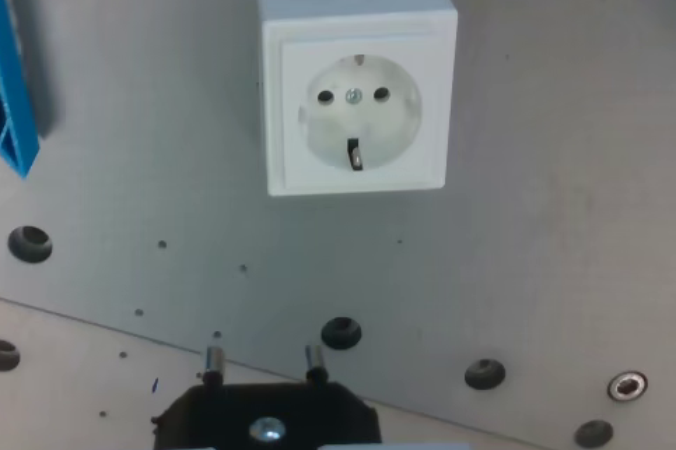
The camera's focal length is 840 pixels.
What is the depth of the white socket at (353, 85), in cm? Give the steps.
Real size ≈ 6.0 cm
Edges: (262, 89), (451, 81)
Size in the image = sqrt((451 - 262)^2 + (89 - 81)^2) = 189 px
Distance = focal length * real size / size in the image = 840 * 6.0 / 189 = 26.7 cm
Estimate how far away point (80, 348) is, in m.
0.382
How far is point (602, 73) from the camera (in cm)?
32.0
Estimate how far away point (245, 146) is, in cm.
33.4
